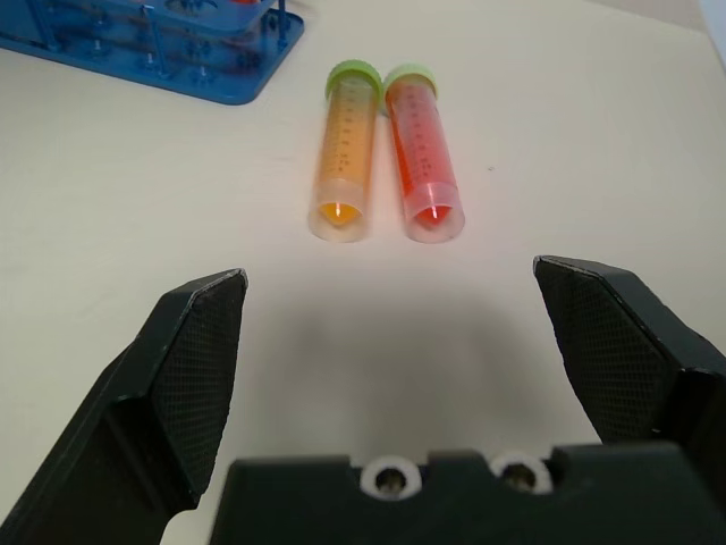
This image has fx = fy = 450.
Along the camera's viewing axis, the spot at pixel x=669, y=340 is 2.5 in out.
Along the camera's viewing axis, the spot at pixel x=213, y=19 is 9.6 in out.
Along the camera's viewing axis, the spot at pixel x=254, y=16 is 9.8 in out.
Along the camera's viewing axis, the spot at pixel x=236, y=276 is 3.9 in out.
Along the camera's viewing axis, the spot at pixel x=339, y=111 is 9.4 in out.
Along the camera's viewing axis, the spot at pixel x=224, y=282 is 3.5 in out.
